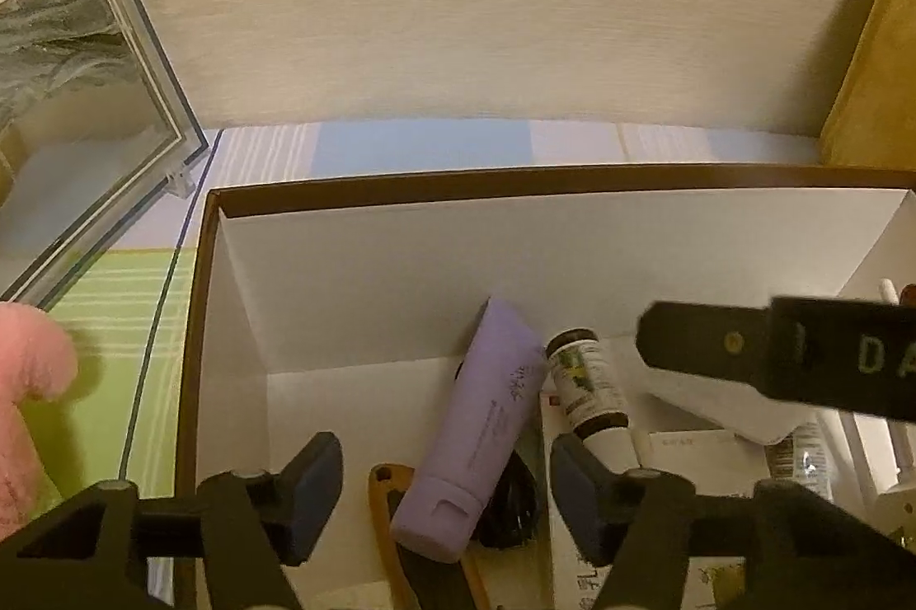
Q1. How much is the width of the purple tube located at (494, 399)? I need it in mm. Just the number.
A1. 29

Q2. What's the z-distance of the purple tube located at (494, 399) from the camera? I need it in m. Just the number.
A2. 0.236

